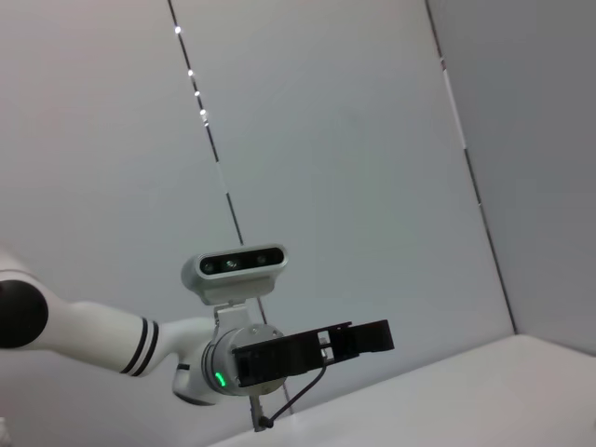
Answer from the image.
[request] What distance separates the spot at <28, 148> from the camera?
[reply] 32.0 inches
[request] Judging from the image, how far is the spot at <169, 139> from the spot at <111, 374>?
[reply] 14.3 inches
[request] How do the spot at <565, 169> and the spot at <276, 238> compare, which is closer to the camera?
[reply] The spot at <565, 169>
[request] Need depth of the spot at <260, 108> from the camera.
[reply] 34.8 inches
